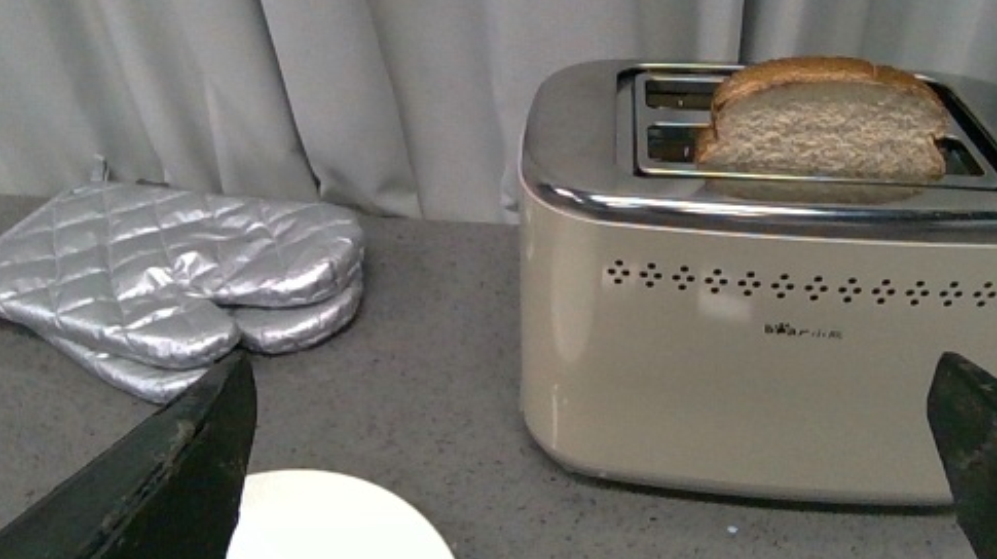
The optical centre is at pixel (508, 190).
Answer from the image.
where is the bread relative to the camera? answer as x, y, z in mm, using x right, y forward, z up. (123, 334, 30)
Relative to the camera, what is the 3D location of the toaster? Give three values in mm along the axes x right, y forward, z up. (97, 347, -61)
